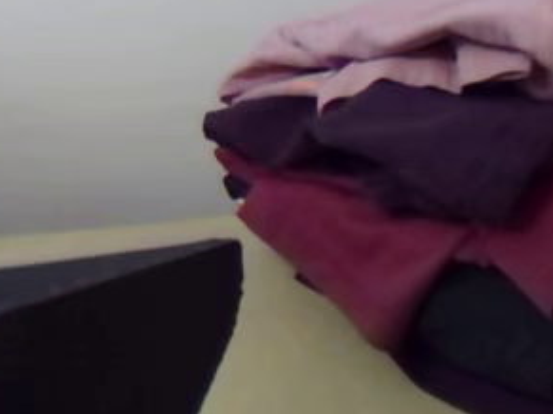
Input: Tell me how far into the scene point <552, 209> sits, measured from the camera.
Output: That's 24.3 cm.
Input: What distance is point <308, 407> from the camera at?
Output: Estimated at 32.0 cm.
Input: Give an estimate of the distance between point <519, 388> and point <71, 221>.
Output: Around 53.8 cm, point to point.
